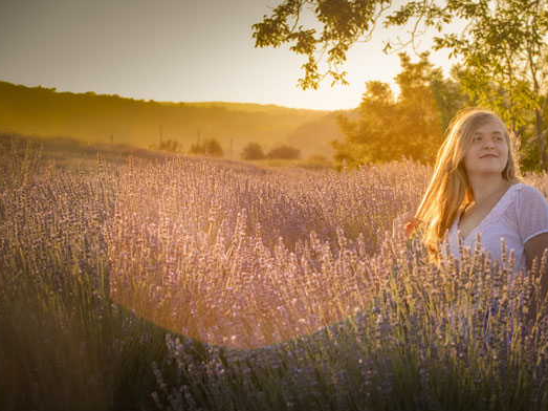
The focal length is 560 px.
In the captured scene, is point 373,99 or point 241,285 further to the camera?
point 373,99

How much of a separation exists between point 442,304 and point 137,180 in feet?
13.4

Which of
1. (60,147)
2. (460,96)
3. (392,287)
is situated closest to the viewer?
(392,287)

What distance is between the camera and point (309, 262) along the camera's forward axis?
3.23 metres

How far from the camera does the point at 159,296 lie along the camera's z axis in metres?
3.07

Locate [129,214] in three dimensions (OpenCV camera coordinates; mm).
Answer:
(-1040, 57, 4248)

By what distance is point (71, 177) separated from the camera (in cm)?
633

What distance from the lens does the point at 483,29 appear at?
28.0ft

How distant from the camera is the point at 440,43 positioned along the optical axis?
8683 mm

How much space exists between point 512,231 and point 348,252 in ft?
2.97

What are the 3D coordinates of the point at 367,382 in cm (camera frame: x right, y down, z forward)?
(31, 57, 183)

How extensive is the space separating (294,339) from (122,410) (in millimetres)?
929

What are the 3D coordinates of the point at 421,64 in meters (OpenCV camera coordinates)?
(9.60, -9.15, 34.70)

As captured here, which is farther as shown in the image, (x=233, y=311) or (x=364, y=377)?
(x=233, y=311)

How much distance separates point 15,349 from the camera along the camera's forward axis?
266 cm

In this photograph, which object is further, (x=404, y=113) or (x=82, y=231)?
(x=404, y=113)

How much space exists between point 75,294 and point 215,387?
1.28 m

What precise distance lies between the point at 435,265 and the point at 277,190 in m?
3.89

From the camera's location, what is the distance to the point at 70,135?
1027 inches

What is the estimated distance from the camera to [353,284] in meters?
2.44

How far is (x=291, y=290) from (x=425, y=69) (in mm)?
34928

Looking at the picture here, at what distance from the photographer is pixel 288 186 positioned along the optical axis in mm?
7131

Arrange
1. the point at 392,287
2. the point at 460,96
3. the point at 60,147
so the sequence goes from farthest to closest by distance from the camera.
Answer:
1. the point at 460,96
2. the point at 60,147
3. the point at 392,287
